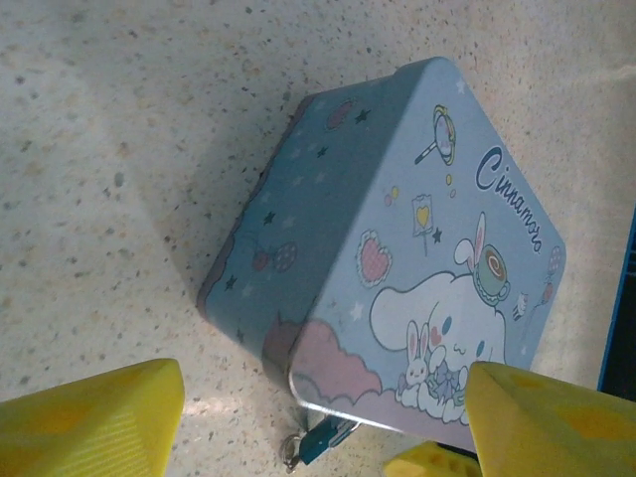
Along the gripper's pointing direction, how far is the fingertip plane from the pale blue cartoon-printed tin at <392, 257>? 4.7 centimetres
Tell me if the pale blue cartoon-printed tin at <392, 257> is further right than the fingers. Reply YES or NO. YES
